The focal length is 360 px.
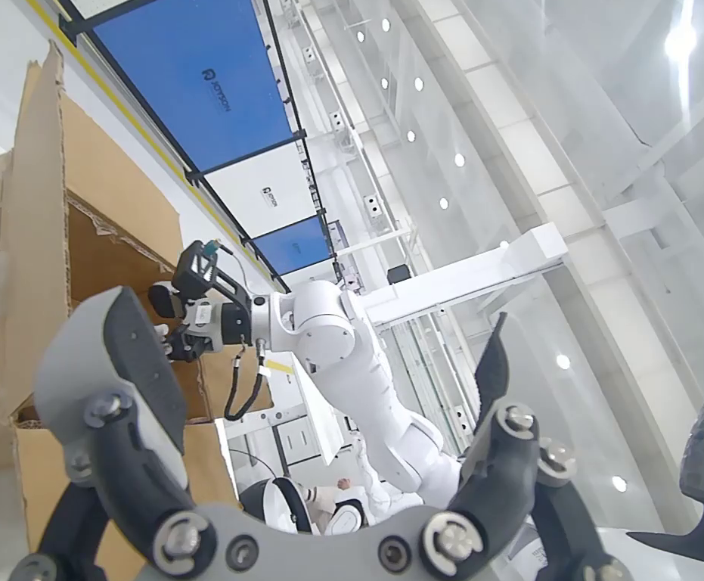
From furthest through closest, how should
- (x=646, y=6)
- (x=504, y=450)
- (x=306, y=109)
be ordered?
1. (x=306, y=109)
2. (x=646, y=6)
3. (x=504, y=450)

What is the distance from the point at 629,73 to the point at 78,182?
5101 mm

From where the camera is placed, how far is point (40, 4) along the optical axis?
1.645m

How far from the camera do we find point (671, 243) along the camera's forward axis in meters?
3.987

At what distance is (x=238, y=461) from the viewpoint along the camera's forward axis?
2287 millimetres

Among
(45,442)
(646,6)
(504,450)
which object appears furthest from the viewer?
(646,6)

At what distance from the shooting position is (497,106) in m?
4.941

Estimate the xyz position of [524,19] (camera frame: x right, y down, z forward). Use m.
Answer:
(2.150, -3.397, 4.582)

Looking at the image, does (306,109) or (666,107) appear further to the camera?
(306,109)

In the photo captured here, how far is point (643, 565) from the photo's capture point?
33.0 cm

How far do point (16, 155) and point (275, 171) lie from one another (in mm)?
3513

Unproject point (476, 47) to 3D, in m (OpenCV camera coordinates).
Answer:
(1.712, -3.382, 5.121)

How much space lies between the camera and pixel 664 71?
3.429 m

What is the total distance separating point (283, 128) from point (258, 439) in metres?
2.623

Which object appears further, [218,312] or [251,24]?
[251,24]

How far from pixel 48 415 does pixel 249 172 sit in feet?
12.117

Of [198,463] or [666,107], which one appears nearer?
[198,463]

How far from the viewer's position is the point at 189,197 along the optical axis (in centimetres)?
306.6

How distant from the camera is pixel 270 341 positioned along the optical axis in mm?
455

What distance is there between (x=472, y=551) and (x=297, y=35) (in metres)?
8.063

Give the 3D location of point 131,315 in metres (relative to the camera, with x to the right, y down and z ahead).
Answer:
(-0.061, 0.007, 0.094)

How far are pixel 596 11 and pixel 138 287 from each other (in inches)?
207.37

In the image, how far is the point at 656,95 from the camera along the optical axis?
3.599 meters
